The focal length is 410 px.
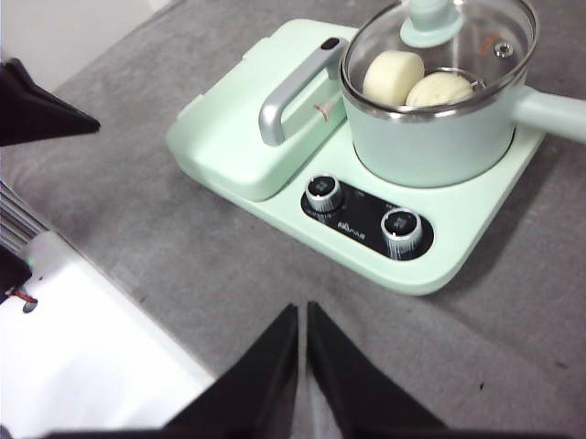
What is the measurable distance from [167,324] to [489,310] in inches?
12.34

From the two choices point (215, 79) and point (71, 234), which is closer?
point (71, 234)

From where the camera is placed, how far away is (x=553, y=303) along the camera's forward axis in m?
0.35

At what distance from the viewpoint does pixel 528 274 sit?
367 mm

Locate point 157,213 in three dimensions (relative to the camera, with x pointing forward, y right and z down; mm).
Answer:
(538, -186, -6)

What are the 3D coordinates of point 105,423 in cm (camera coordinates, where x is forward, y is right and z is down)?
(38.6, -18.1, 19.2)

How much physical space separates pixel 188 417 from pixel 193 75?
2.372ft

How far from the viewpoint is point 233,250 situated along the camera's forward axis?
469 millimetres

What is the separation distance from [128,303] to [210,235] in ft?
0.38

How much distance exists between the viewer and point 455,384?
0.33m

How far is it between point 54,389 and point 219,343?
0.18 meters

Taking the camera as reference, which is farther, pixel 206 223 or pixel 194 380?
pixel 206 223

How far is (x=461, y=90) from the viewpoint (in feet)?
1.15

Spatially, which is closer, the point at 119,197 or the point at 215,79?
the point at 119,197

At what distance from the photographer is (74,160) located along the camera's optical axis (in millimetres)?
656

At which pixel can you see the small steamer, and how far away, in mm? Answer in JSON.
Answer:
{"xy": [439, 110], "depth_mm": 310}

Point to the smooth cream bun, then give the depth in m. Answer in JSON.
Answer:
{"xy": [393, 75], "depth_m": 0.375}

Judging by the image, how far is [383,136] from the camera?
35.1cm

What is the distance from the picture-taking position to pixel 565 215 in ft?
1.28
